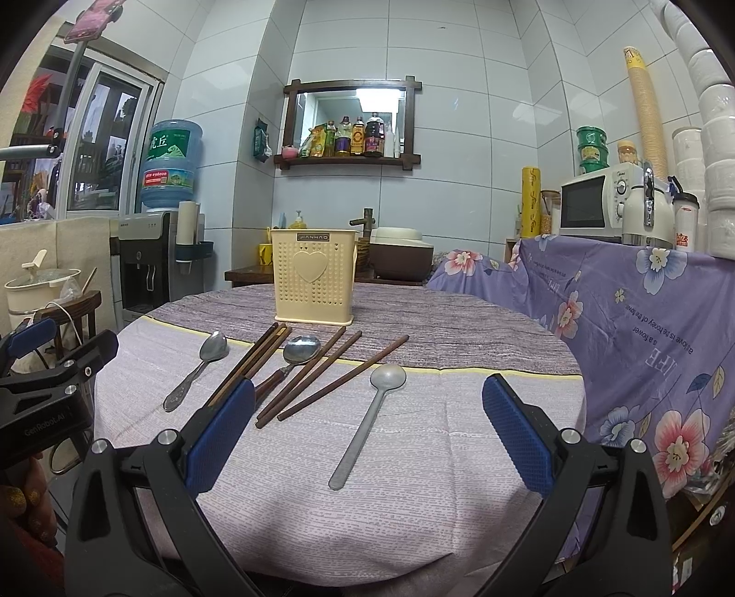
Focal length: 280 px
- depth at pixel [234, 149]: 102.5 cm
- pixel [321, 254] depth estimate: 43.9 cm
- range to pixel [227, 167]: 104.4 cm
- farther of pixel [461, 362] and pixel [493, 397]: Pixel [461, 362]
- distance between pixel [228, 345] and pixel [234, 149]: 106.1 cm
- estimated depth of pixel [228, 345]: 34.7 cm
- pixel [445, 156] z distance from camera: 133.2 cm
- measured distance pixel [445, 156] to pixel [493, 397]: 150.4 cm
